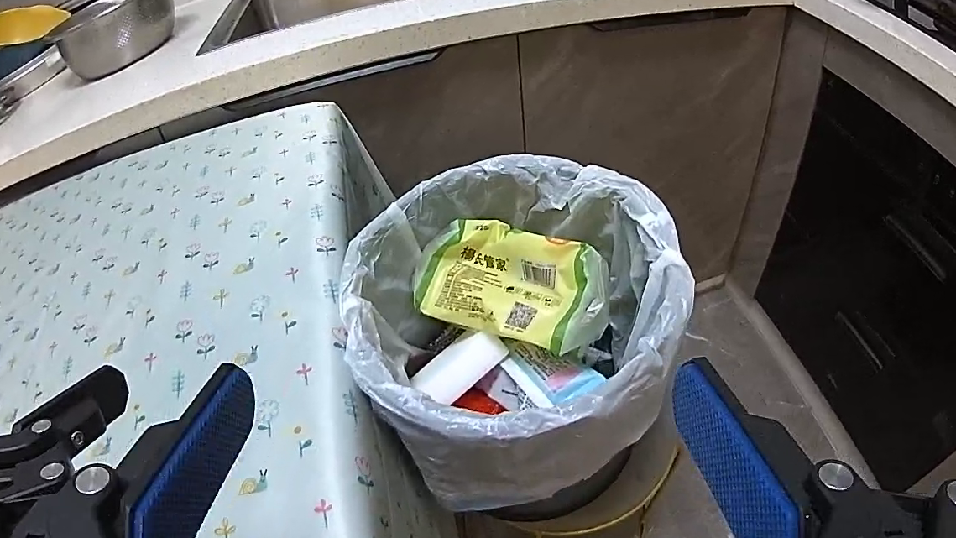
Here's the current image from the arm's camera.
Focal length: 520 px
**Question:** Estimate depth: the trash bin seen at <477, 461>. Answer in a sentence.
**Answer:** The trash bin seen at <477, 461> appears at a camera distance of 313 mm.

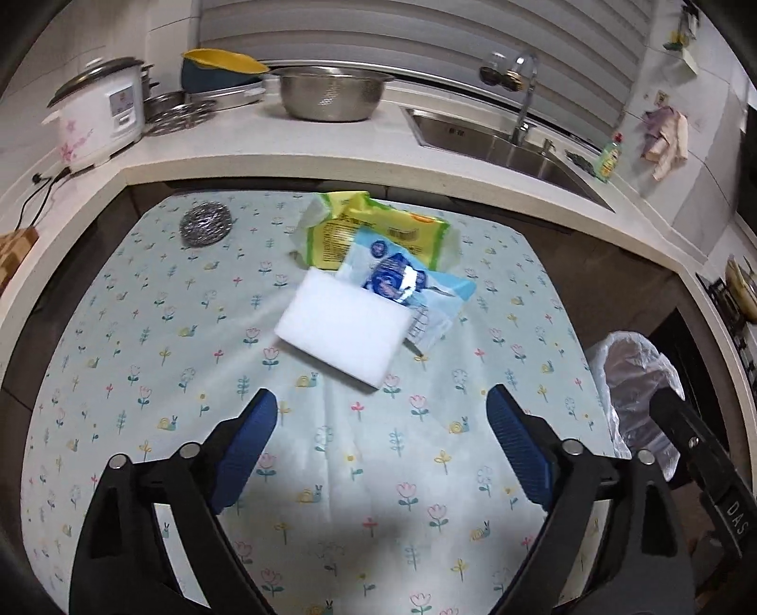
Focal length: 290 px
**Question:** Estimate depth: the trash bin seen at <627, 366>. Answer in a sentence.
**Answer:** The trash bin seen at <627, 366> appears at a camera distance of 370 mm.

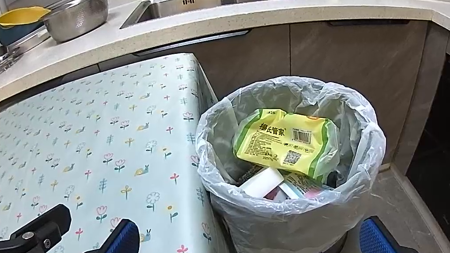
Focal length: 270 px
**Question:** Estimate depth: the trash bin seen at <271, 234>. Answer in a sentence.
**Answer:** The trash bin seen at <271, 234> appears at a camera distance of 313 mm.

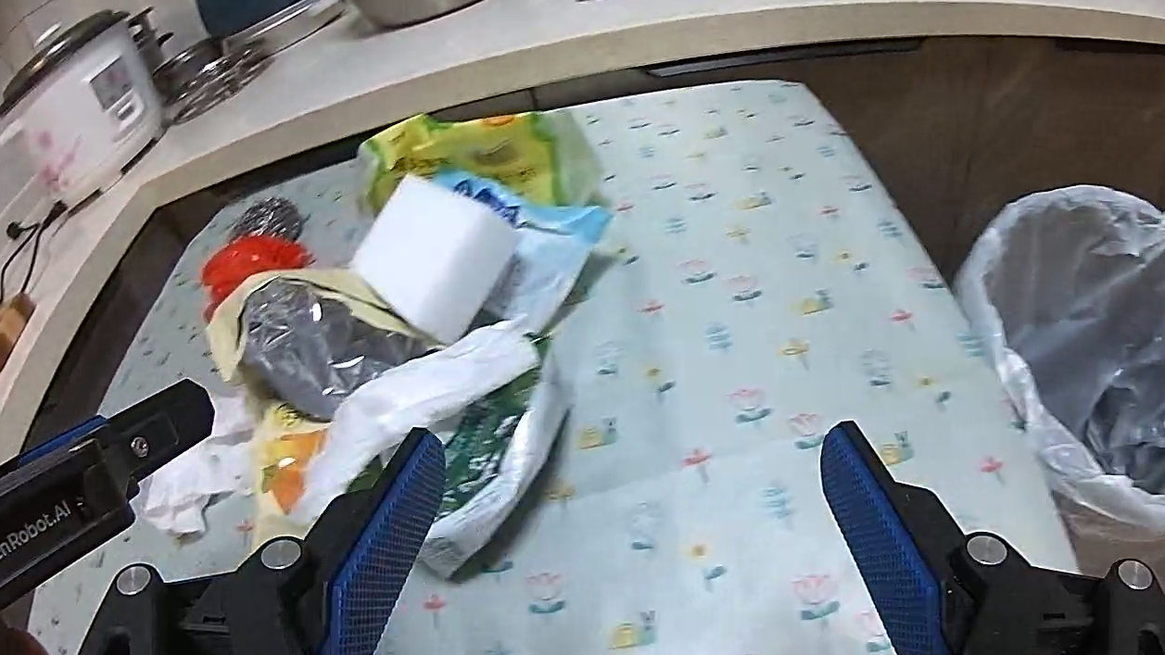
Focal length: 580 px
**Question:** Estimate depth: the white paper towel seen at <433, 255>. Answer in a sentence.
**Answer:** The white paper towel seen at <433, 255> appears at a camera distance of 277 mm.

